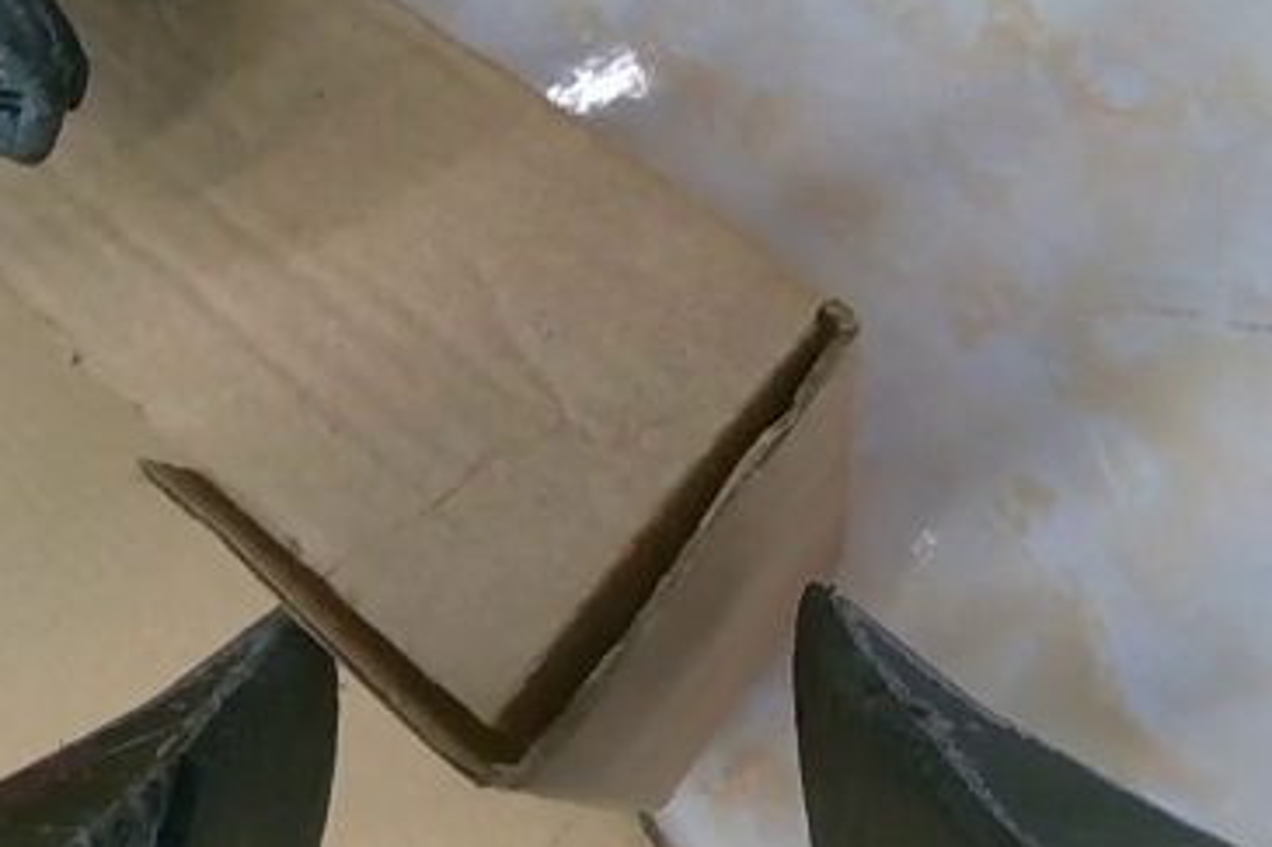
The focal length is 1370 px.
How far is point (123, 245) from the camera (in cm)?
14.0
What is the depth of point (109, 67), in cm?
14.5
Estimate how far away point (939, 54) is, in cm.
21.2
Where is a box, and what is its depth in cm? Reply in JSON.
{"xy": [507, 413], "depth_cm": 12.5}
